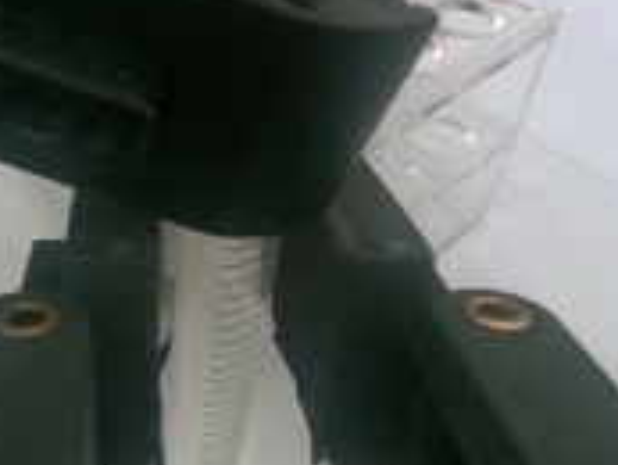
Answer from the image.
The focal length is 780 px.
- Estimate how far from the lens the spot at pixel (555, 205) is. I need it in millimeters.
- about 264 millimeters
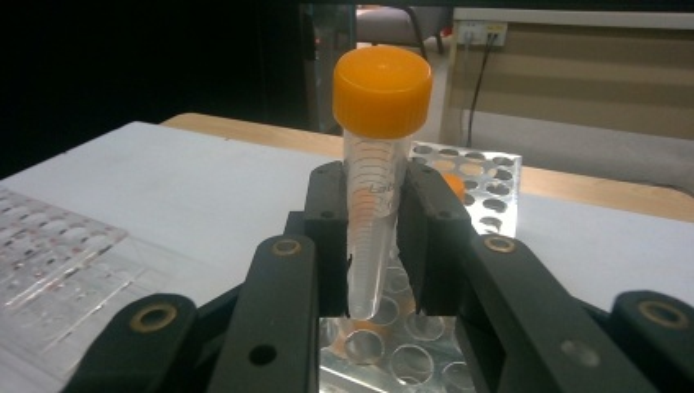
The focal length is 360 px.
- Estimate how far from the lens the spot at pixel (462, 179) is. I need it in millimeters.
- about 290 millimeters
